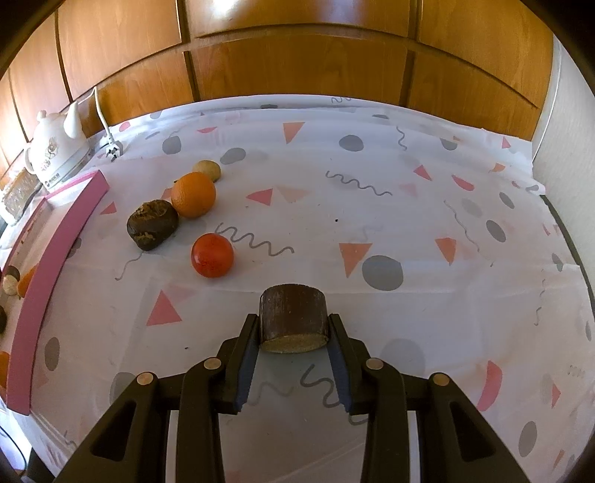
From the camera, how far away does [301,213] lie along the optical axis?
0.595 ft

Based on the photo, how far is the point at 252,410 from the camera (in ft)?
0.320

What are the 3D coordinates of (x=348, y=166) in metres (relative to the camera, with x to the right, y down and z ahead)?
(0.058, -0.096, 0.220)

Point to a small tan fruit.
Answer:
[206,169]

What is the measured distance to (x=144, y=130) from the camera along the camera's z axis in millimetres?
330

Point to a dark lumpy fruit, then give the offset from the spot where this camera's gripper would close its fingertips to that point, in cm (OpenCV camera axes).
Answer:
(153,224), offset (-10.8, -6.3, 2.3)

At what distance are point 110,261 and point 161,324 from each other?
89 mm

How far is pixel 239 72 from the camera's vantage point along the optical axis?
291 millimetres

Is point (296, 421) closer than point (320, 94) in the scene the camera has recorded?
Yes

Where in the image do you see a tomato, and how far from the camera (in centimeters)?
[212, 255], 13.5 centimeters

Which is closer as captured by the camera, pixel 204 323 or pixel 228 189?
pixel 204 323

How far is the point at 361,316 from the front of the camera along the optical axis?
0.129 meters

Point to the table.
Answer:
[409, 208]

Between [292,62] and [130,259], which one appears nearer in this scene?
[130,259]

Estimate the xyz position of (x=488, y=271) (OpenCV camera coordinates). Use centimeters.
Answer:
(16.8, 1.1, 14.2)

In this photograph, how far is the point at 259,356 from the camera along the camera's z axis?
116mm

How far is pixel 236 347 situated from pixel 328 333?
43 mm

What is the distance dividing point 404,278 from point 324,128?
0.628 ft

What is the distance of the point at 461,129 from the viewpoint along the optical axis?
28.1 centimetres

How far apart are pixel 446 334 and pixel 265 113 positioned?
14.06 inches

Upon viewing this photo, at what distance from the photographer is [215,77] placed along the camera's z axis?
29.6 cm
